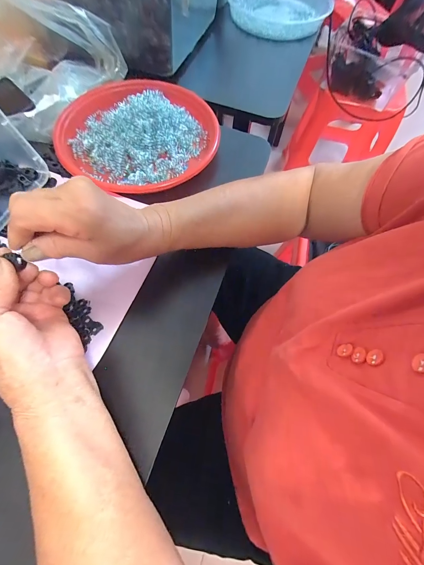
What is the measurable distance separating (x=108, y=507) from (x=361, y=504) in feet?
0.52

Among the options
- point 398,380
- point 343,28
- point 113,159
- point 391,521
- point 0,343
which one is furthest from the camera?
point 343,28

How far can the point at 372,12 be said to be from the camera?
1.00 metres

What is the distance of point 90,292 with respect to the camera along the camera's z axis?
12.28 inches

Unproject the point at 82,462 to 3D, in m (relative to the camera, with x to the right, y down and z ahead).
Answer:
(-0.089, 0.124, 0.178)

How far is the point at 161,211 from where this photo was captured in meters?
0.26

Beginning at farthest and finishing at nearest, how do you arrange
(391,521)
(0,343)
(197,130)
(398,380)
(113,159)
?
(197,130) → (113,159) → (0,343) → (398,380) → (391,521)

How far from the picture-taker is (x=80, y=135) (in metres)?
0.40

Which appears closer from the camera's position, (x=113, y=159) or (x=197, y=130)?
(x=113, y=159)

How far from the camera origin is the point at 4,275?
0.21 metres

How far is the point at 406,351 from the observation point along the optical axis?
0.548 feet

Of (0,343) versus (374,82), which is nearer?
(0,343)

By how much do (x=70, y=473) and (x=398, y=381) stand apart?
0.722ft

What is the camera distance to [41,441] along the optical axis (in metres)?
0.17

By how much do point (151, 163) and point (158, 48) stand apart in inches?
10.56

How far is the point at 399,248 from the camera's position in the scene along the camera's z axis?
0.20 m

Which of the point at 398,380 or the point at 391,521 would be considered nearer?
the point at 391,521

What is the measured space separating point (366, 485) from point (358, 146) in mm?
1695

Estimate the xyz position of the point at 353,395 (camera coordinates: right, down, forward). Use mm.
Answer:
(98, 78, 178)

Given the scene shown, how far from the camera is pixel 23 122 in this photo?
37.7 cm

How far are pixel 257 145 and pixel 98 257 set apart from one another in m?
0.36

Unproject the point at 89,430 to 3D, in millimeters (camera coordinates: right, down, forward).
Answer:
(-91, 110, 193)

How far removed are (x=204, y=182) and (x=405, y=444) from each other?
0.42 m
